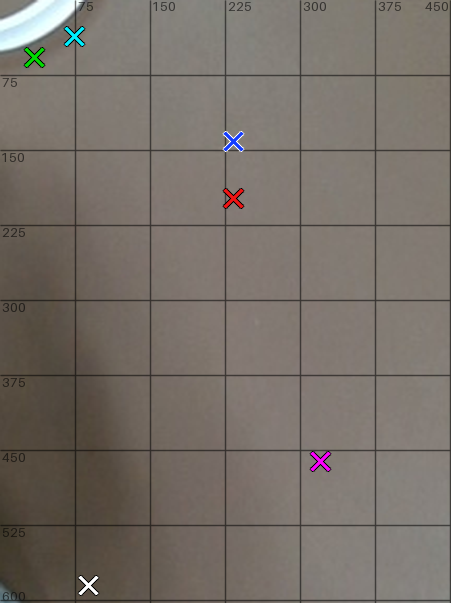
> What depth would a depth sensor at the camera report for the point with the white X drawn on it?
It's 47.4 cm away.
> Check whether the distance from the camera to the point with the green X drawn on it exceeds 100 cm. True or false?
False
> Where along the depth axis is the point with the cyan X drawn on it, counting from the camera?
Looks like 59.2 cm.
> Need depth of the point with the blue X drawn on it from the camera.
It's roughly 54.0 cm from the lens.
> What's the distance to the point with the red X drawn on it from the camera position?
Close to 52.8 cm.
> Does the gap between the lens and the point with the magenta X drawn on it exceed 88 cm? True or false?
False
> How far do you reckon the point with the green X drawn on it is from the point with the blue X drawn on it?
~17.2 cm
